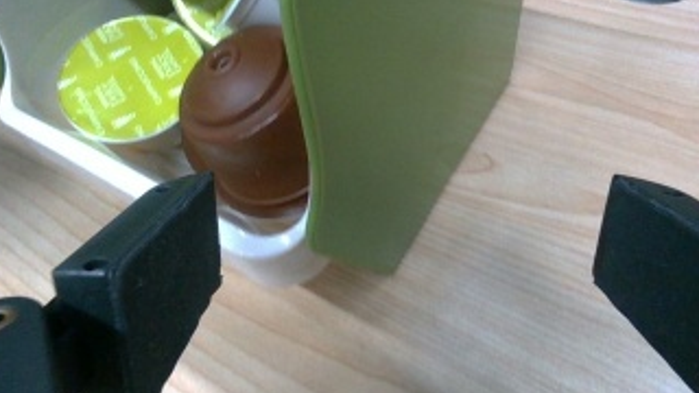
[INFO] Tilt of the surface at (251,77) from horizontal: 16 degrees
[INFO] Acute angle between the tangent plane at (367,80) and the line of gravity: 0 degrees
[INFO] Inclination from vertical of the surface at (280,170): 22 degrees
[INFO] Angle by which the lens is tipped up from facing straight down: 37 degrees
